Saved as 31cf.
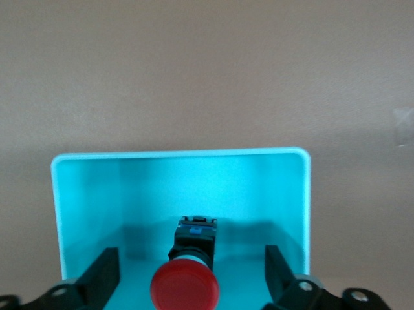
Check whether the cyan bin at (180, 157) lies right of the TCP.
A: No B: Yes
A
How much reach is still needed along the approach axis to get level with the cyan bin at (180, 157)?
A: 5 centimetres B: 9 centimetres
A
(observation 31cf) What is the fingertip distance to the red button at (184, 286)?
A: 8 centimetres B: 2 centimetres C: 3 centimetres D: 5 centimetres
C
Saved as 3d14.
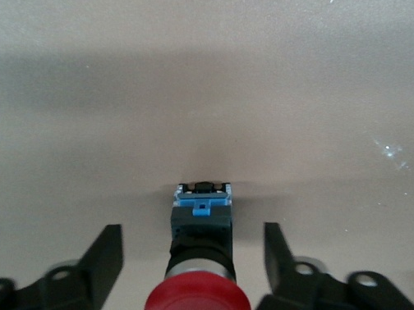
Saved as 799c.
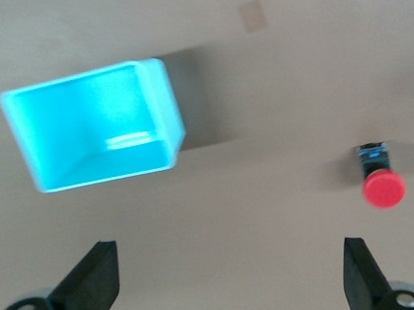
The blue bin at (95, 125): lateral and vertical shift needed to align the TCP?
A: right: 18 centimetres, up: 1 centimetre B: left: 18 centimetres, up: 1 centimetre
B
